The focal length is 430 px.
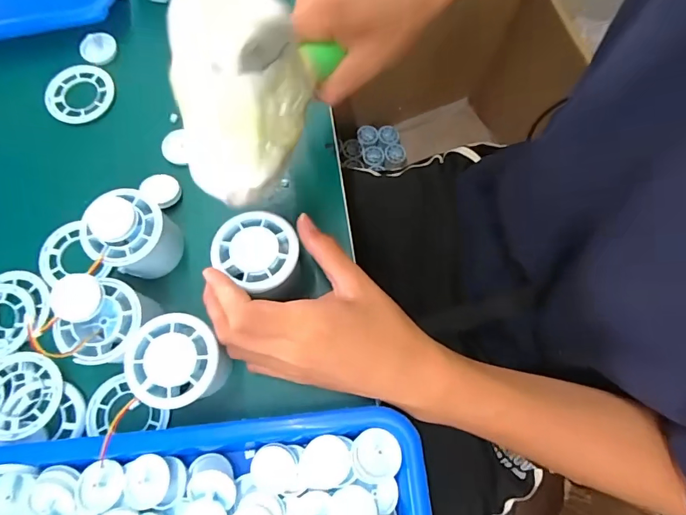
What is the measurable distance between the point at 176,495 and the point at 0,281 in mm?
211

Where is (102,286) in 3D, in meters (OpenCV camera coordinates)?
(-0.158, 0.019, 0.283)

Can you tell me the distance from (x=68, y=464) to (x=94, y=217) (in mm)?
165

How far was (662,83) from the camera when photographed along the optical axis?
232mm

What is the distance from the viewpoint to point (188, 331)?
0.281 metres

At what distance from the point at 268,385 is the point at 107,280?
0.134 metres

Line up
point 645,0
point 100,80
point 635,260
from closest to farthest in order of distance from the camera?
1. point 645,0
2. point 635,260
3. point 100,80

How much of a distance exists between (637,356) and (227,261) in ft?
0.961

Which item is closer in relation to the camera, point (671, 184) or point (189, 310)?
point (671, 184)

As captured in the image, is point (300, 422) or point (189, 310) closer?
point (300, 422)

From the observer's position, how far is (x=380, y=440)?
282 mm

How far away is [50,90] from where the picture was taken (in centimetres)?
37.9

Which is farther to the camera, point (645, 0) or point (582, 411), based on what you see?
point (582, 411)

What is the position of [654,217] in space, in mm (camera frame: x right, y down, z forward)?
(193, -25, 266)

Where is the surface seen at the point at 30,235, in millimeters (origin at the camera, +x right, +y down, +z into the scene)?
(-254, -18, 350)

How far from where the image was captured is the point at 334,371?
0.276 metres

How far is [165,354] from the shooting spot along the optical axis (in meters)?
0.271

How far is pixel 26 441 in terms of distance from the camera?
0.287 metres

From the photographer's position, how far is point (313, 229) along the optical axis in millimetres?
295

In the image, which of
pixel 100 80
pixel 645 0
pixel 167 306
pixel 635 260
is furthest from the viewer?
pixel 100 80

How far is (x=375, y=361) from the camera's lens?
27.0 centimetres

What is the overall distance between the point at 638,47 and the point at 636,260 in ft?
0.431

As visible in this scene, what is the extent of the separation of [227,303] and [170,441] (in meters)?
0.107
